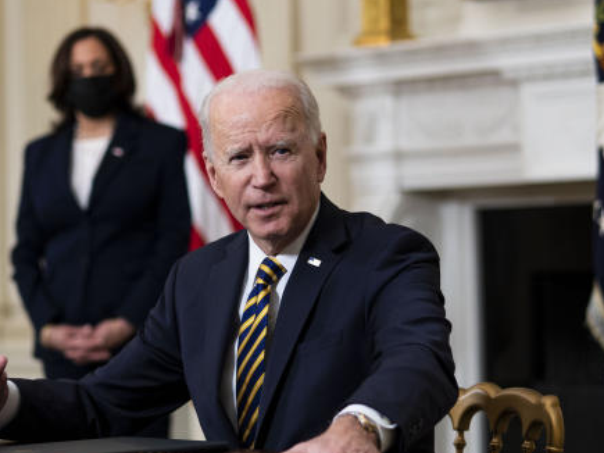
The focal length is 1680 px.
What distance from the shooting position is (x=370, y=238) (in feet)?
8.20

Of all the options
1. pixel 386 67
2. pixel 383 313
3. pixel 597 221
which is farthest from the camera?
pixel 386 67

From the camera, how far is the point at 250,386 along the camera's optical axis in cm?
245

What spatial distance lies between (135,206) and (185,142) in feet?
0.94

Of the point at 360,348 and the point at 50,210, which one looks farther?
the point at 50,210

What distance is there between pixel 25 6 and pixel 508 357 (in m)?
2.89

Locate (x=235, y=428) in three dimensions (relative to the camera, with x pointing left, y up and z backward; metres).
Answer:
(0.10, -0.30, -2.47)

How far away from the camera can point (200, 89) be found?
611cm

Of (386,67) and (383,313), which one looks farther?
(386,67)

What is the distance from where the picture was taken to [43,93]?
300 inches

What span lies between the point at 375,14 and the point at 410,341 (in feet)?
12.6

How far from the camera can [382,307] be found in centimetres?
242

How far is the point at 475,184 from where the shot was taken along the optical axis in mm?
5931

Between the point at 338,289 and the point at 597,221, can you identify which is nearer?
the point at 338,289

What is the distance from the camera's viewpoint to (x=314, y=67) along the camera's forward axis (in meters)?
6.10

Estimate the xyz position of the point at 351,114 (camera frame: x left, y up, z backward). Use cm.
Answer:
(-18, 41, -618)

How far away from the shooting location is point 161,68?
620cm

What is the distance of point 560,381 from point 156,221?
1.65 meters

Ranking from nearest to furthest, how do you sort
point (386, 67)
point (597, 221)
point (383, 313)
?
1. point (383, 313)
2. point (597, 221)
3. point (386, 67)

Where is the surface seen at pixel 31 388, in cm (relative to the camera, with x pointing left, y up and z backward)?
(40, -24, -249)

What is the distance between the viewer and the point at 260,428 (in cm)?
241

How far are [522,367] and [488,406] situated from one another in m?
3.44

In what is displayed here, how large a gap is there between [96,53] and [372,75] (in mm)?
1132
